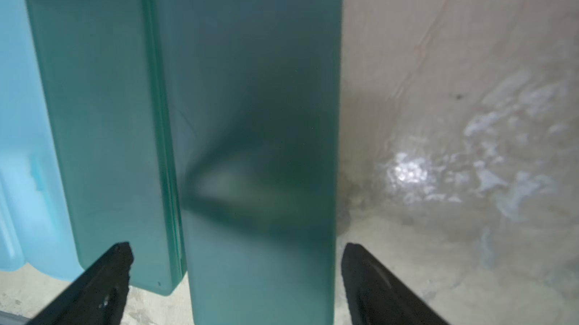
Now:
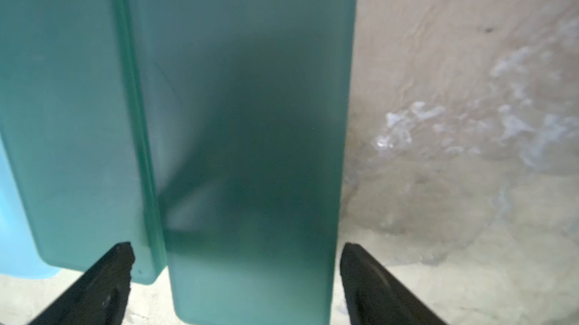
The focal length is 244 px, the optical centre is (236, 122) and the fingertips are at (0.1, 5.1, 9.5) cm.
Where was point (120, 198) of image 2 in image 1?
[147, 217]
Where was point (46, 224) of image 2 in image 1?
[86, 236]
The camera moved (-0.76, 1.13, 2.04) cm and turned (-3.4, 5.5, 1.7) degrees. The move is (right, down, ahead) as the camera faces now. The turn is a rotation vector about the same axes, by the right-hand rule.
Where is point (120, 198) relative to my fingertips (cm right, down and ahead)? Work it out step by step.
In image 1: (147, 217)
Lens distortion: small, but non-square pixels can throw off triangulation
Depth by eye ≈ 10.7 cm
Right of the camera ≈ -5.1 cm
Down from the camera ≈ 3.1 cm
Offset = (right, down, depth) − fingertips = (-5.1, 3.1, 10.7) − (0.1, 5.1, 9.5) = (-5.2, -2.0, 1.2) cm
Between the fingers? no
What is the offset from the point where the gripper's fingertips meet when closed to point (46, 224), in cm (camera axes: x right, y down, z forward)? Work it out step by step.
In image 1: (86, 236)
Lens distortion: small
Corrected for the turn = (86, 236) rotated by (3.4, -5.5, -1.7) degrees = (60, 230)
Shift in x = 60 − 46 = 14 px
Pixels from centre = 60 − 236 = -176 px
Depth = (focal length × move right − pixels from centre × move ahead) / shift = (244 × (-0.76) − (-176) × 2.04) / 14 = (-185.44 − (-359.04)) / 14 = 173.6 / 14 = 12.4 cm
Right of the camera ≈ -9.7 cm
Down from the camera ≈ 4.9 cm
Offset = (right, down, depth) − fingertips = (-9.7, 4.9, 12.4) − (0.1, 5.1, 9.5) = (-9.8, -0.2, 2.9) cm
Between the fingers? no
